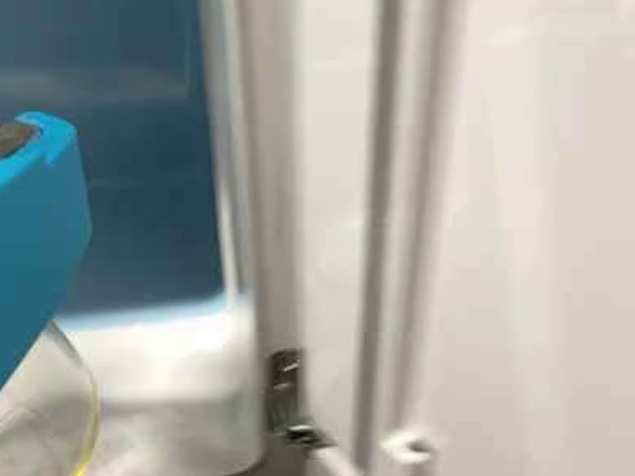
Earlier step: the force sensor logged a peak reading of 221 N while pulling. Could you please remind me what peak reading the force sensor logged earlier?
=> 221 N
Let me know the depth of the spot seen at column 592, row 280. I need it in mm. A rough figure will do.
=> The camera is 115 millimetres from the spot seen at column 592, row 280.
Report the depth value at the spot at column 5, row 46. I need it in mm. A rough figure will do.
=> 346 millimetres or so.
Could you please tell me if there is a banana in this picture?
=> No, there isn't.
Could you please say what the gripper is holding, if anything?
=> Nothing that can be seen.
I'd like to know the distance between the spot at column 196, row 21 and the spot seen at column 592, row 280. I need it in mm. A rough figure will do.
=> Somewhere around 286 millimetres.
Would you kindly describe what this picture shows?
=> A blurry close view shows pale upright panels with a dark metal fitting near the bottom, a dark blue surface behind, and a bright blue piece at the left edge.
